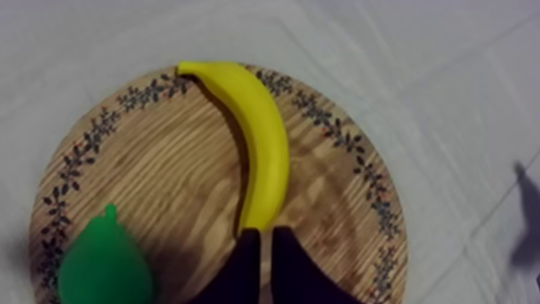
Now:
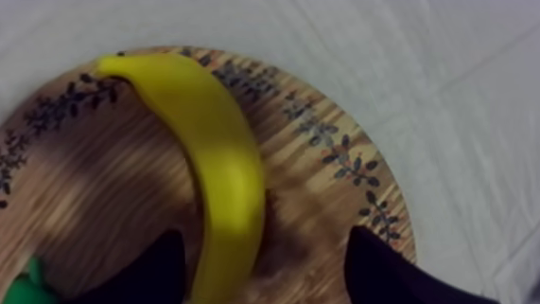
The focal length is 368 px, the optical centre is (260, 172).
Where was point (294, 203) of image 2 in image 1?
[307, 165]
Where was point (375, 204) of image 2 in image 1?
[364, 165]
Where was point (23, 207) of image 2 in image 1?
[107, 164]
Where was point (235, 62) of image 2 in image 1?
[263, 72]
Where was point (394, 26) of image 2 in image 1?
[364, 57]
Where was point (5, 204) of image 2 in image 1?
[93, 160]
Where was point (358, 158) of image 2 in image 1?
[348, 133]
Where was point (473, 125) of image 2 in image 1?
[430, 120]
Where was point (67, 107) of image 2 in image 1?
[150, 95]
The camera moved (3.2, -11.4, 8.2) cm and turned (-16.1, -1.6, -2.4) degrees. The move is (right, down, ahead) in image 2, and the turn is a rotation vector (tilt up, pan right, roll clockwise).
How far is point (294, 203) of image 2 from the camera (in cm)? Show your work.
Match in image 1: (307, 165)
Lens distortion: small
Without the rotation = (307, 165) rotated by (16.1, 1.6, 2.4) degrees = (322, 60)
Parallax in y = 60 − 203 = -143 px
Pixels from centre = 60 − 172 = -112 px
Depth = (focal length × move down − pixels from centre × move ahead) ÷ parallax = (368 × (-11.4) − (-112) × 8.2) ÷ (-143) = (-4195.2 − (-918.4)) ÷ (-143) = -3276.8 ÷ (-143) = 22.9 cm
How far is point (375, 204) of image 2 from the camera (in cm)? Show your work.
Match in image 1: (364, 165)
Lens distortion: small
Without the rotation = (364, 165) rotated by (16.1, 1.6, 2.4) degrees = (383, 63)
Parallax in y = 63 − 204 = -141 px
Pixels from centre = 63 − 172 = -109 px
Depth = (focal length × move down − pixels from centre × move ahead) ÷ parallax = (368 × (-11.4) − (-109) × 8.2) ÷ (-141) = (-4195.2 − (-893.8)) ÷ (-141) = -3301.4 ÷ (-141) = 23.4 cm
